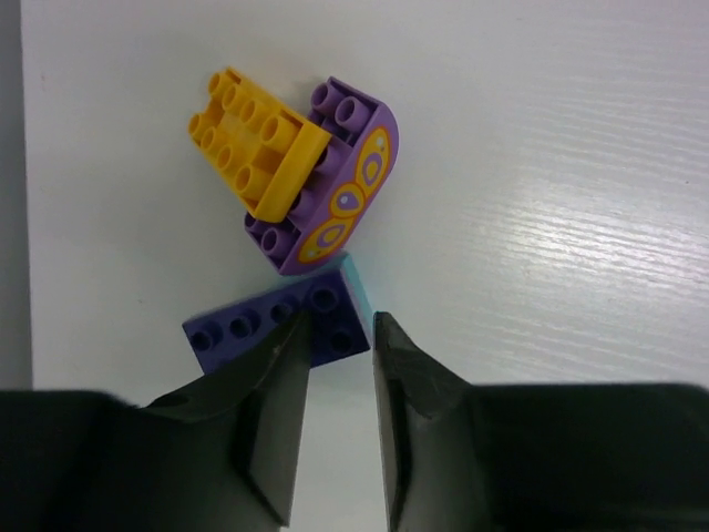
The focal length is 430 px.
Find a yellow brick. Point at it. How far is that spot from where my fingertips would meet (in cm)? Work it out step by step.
Where the fingertips would meet: at (340, 319), depth ≈ 14.9 cm
Yellow brick: at (249, 143), depth ≈ 13.5 cm
Ahead = object depth - fingertip depth = 13.5 - 14.9 = -1.4 cm
Right of the fingertips ≈ -2.8 cm
Down from the fingertips ≈ -5.7 cm
Total distance = √(ahead² + right² + down²) = √((-1.4)² + (-2.8)² + (-5.7)²) = 6.5 cm
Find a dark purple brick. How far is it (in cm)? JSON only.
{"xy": [249, 327], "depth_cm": 15.2}
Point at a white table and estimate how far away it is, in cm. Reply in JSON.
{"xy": [553, 166], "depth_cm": 15.8}
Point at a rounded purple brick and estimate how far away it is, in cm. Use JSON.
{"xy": [342, 195], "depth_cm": 14.1}
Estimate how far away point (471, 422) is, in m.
0.033
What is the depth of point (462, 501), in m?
0.036
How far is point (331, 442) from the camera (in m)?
0.195
